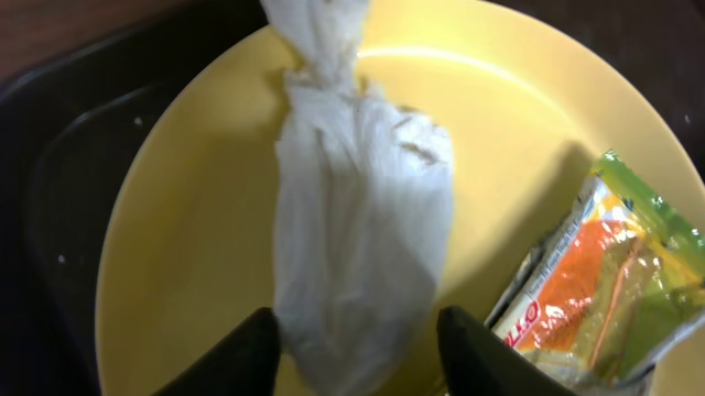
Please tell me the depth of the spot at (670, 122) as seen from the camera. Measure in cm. 14.3 cm
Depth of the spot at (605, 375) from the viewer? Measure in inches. 4.3 in
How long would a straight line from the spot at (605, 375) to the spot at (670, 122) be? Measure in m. 0.105 m
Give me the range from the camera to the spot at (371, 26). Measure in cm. 11.7 cm
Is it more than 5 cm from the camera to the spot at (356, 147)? Yes
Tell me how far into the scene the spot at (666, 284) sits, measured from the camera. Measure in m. 0.111 m
